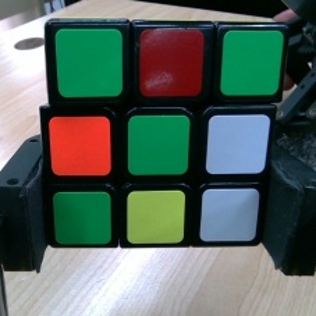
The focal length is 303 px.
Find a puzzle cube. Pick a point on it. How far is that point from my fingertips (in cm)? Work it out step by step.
Where the fingertips would meet: at (141, 168), depth ≈ 11.4 cm
Puzzle cube: at (159, 131), depth ≈ 8.0 cm
Ahead = object depth - fingertip depth = 8.0 - 11.4 = -3.4 cm
Right of the fingertips ≈ 0.2 cm
Down from the fingertips ≈ -1.2 cm
Distance = √(ahead² + right² + down²) = √((-3.4)² + 0.2² + (-1.2)²) = 3.6 cm
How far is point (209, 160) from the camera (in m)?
0.082
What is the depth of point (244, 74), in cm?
7.7
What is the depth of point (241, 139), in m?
0.080
